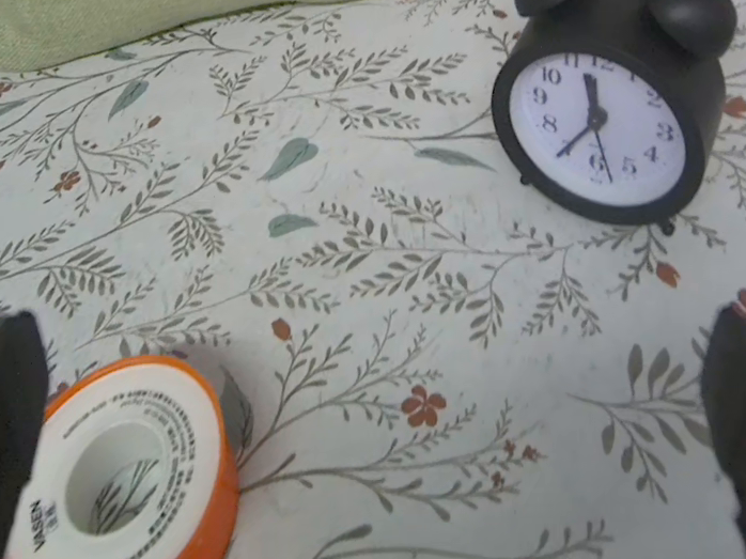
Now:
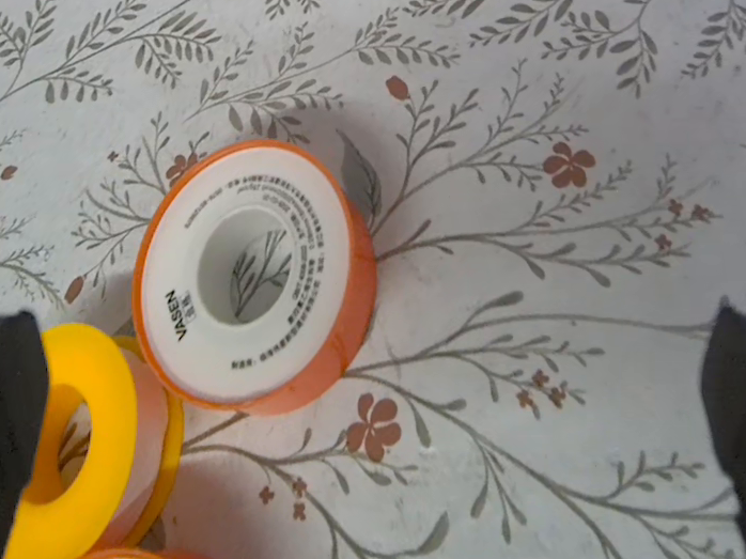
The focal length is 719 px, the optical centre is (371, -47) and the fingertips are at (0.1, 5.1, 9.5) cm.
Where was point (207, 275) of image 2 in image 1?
[74, 492]
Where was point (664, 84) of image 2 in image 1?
[507, 339]
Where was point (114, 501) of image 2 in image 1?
out of view
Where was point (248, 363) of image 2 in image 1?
out of view
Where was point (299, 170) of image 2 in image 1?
[184, 387]
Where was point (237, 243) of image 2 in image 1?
[106, 470]
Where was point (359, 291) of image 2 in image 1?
[219, 520]
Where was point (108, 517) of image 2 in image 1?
out of view
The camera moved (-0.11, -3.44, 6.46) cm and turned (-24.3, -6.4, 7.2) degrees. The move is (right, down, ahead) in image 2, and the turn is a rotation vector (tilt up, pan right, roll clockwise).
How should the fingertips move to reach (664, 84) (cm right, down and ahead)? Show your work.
In image 1: (507, 339)
Lens distortion: small, but non-square pixels can throw off triangulation
Depth by eye ≈ 23.1 cm
Right of the camera ≈ 9.4 cm
Down from the camera ≈ 3.9 cm
Offset = (right, down, depth) - fingertips = (9.4, 3.9, 23.1) - (0.1, 5.1, 9.5) = (9.3, -1.2, 13.6) cm
Would closing now pinch that exact spot? no
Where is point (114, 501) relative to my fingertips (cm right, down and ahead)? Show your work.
In image 1: out of view, so can't triangulate
Depth by eye ≈ 19.5 cm
Right of the camera ≈ -7.0 cm
Down from the camera ≈ 13.9 cm
Offset = (right, down, depth) - fingertips = (-7.0, 13.9, 19.5) - (0.1, 5.1, 9.5) = (-7.1, 8.8, 10.0) cm
Would closing now pinch that exact spot? no
